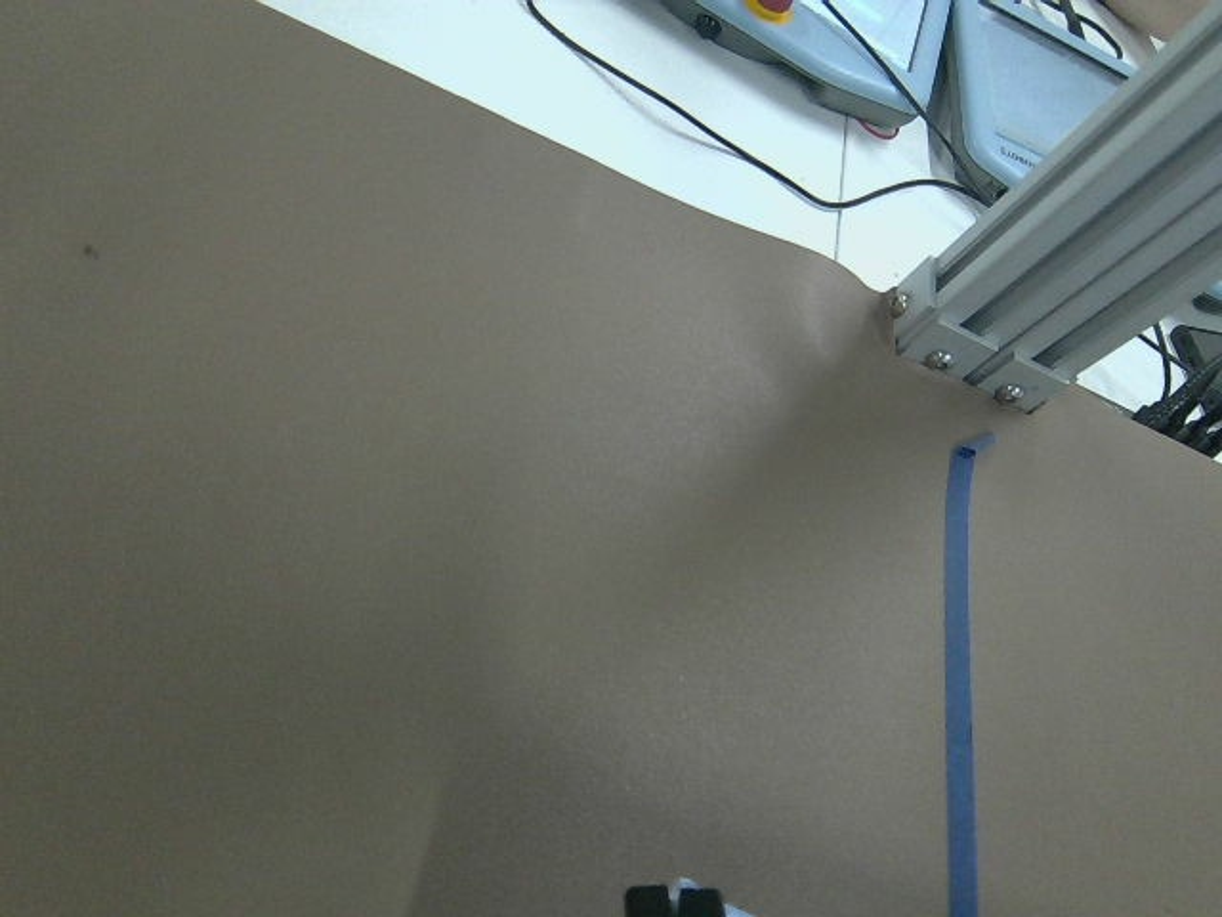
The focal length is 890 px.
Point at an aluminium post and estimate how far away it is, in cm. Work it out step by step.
Position in the image: (1070, 249)
Opposite edges: (1045, 160), (1178, 308)
Apparent size = √((1178 - 1045)² + (308 - 160)²) = 199 px
Real size ≈ 6.6 cm
Depth = focal length × real size / apparent size = 890 × 6.6 / 199 = 29.5 cm
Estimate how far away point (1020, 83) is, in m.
0.647
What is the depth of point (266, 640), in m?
0.205
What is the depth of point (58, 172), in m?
0.239
